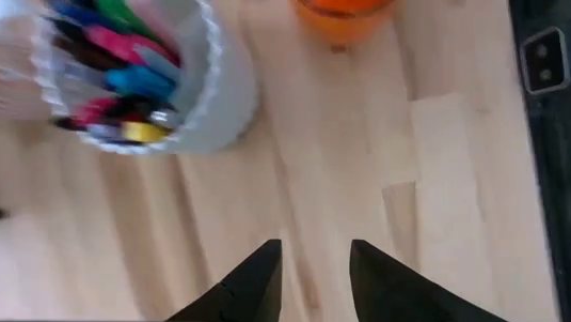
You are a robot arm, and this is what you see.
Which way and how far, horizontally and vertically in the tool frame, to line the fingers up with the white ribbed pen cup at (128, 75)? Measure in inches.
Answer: 3.6 inches to the left, 2.1 inches up
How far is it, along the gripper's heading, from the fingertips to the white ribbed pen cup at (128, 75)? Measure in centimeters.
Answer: 8.8 centimeters
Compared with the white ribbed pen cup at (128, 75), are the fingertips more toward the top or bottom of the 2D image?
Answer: bottom
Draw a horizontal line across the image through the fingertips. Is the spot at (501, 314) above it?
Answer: no
